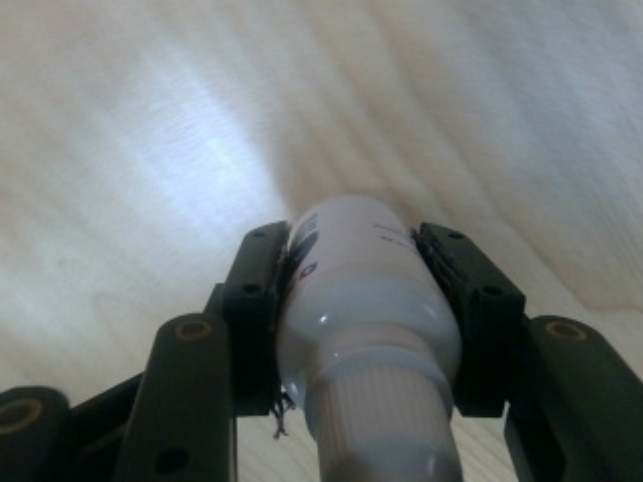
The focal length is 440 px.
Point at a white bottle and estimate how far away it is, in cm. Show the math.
Position in the image: (366, 330)
Edges: (277, 339), (458, 337)
Size in pixels = √((458 − 277)² + (339 − 337)²) = 181 px
Real size ≈ 3.0 cm
Distance from the camera = focal length × real size / size in pixels = 440 × 3.0 / 181 = 7.3 cm
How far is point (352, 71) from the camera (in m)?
0.108
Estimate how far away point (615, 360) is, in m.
0.063
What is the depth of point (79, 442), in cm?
6.2
